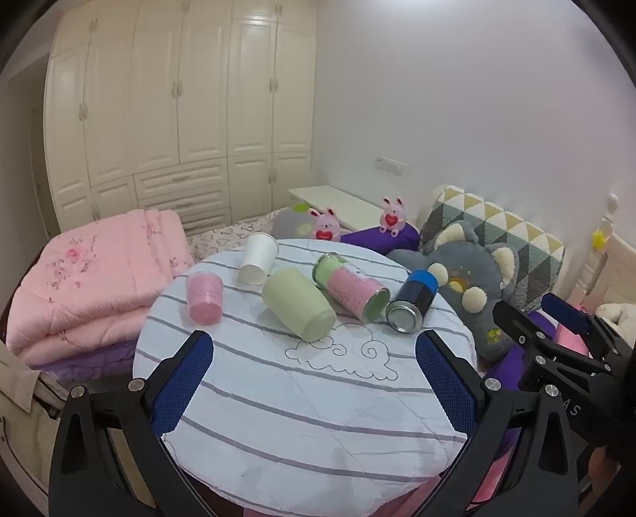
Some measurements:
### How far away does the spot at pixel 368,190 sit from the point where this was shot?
Judging by eye, the spot at pixel 368,190 is 1.65 m from the camera.

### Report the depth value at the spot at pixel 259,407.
The photo places the spot at pixel 259,407 at a depth of 0.25 m.

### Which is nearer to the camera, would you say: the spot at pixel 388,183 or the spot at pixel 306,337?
Of the spot at pixel 388,183 and the spot at pixel 306,337, the one in front from the camera's view is the spot at pixel 306,337.

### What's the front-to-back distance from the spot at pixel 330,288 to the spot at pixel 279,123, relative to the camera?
The offset in depth of the spot at pixel 279,123 relative to the spot at pixel 330,288 is 1.43 m.

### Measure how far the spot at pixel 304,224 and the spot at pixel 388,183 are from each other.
From the spot at pixel 304,224 to the spot at pixel 388,183 it is 0.63 m.

